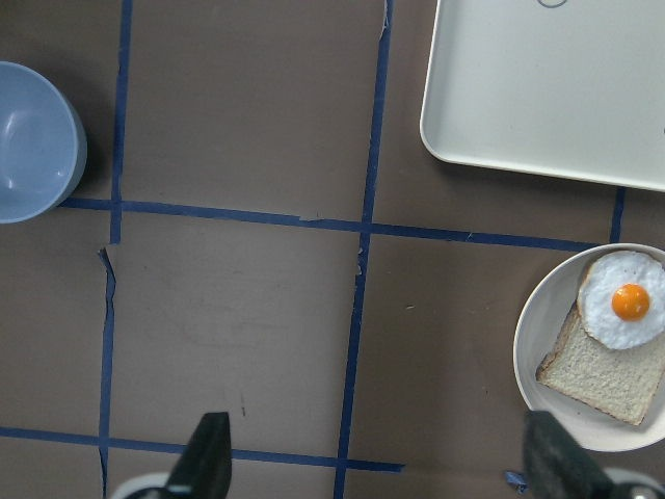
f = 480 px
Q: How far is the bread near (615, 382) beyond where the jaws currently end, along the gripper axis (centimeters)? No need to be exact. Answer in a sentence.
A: The approach depth from the fingertips to the bread near (615, 382) is about 29 cm.
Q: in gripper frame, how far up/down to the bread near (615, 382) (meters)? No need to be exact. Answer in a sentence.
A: For the arm to point straight at the bread near (615, 382), its up/down shift in gripper coordinates is 0.10 m down.
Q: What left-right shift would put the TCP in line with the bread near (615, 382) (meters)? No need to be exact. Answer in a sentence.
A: In the left-right direction, the bread near (615, 382) is displaced from the claw by 0.25 m right.
